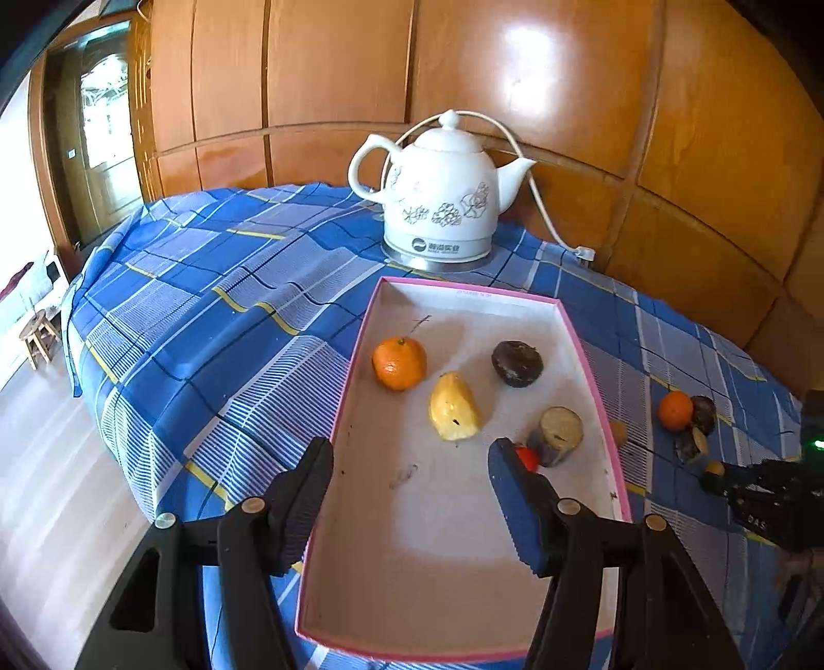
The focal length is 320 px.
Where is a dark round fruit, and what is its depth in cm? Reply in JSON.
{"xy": [516, 364], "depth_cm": 24.0}
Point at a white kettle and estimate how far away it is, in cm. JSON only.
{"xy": [443, 201], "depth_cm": 31.9}
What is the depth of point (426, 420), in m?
0.225
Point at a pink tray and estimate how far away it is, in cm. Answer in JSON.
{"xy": [532, 399], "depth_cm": 24.3}
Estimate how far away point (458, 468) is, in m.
0.200
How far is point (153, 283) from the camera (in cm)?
35.3
